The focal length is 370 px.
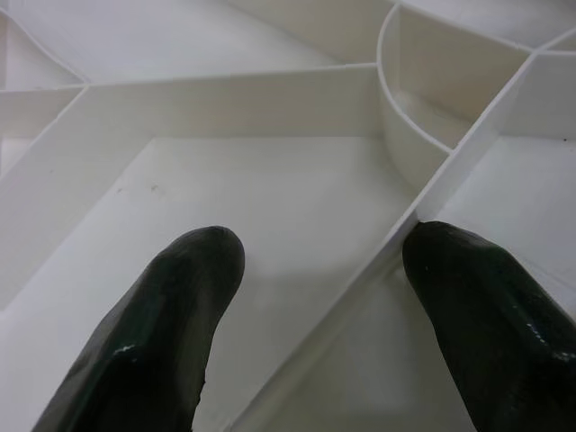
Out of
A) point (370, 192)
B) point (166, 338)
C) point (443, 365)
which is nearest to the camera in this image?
point (166, 338)

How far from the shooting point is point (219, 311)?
0.083 metres

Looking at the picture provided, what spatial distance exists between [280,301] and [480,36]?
0.293 ft

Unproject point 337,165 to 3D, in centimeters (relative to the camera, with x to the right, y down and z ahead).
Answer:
(1.6, -1.7, 12.4)

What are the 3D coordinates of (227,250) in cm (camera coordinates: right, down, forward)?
(-1.6, 0.9, 9.0)

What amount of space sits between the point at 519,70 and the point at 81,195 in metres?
0.162

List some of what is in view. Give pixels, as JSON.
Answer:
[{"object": "thin rib", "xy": [396, 244]}]

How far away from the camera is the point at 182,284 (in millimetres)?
67

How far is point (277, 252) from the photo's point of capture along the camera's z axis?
116 millimetres

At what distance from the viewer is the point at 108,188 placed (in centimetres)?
15.9

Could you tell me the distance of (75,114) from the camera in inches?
5.59

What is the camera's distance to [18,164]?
140 mm

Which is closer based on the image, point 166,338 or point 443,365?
point 166,338

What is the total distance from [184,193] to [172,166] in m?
0.017

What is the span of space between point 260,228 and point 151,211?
51mm

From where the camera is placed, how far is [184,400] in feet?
0.207

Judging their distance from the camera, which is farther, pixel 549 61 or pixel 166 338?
pixel 549 61

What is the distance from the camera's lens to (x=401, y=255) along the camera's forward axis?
0.103 meters
